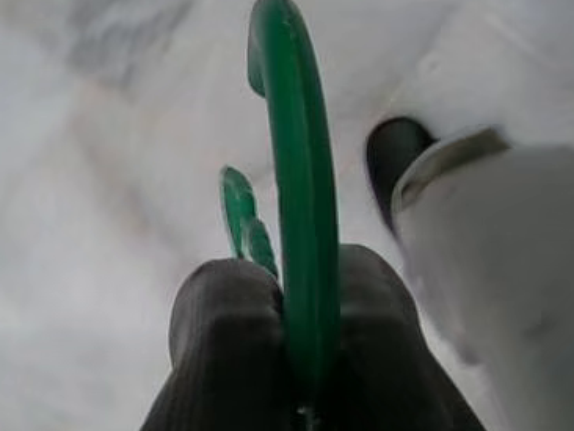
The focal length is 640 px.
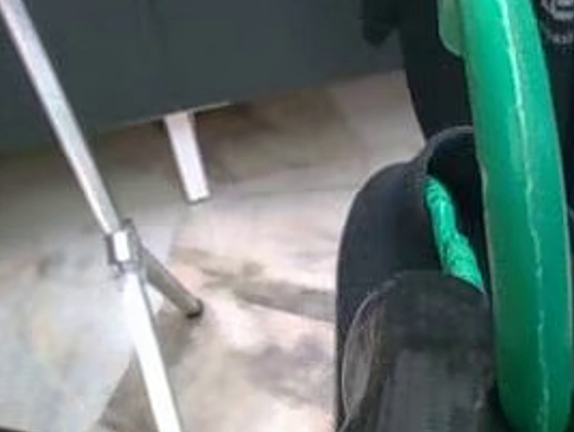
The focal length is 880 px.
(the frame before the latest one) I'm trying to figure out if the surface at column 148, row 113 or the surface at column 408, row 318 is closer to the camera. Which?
the surface at column 408, row 318
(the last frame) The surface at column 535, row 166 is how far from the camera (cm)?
roughly 6.0 centimeters
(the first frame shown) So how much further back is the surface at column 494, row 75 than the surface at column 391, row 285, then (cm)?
roughly 50.4 centimeters
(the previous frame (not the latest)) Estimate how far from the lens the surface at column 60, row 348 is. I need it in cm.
roughly 68.2 centimeters
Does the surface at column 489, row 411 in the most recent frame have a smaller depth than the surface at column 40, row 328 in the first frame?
yes
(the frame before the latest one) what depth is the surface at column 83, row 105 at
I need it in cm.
roughly 62.5 centimeters
